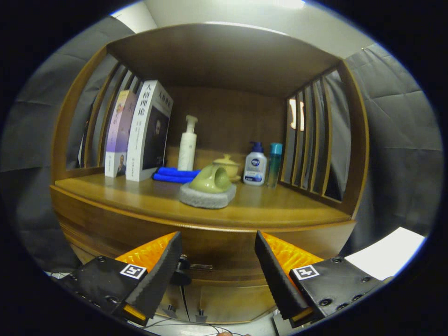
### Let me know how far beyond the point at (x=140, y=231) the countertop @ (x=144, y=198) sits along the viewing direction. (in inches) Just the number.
2.0

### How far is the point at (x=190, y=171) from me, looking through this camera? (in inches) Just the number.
13.8

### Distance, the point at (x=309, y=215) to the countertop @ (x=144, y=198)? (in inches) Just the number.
9.9

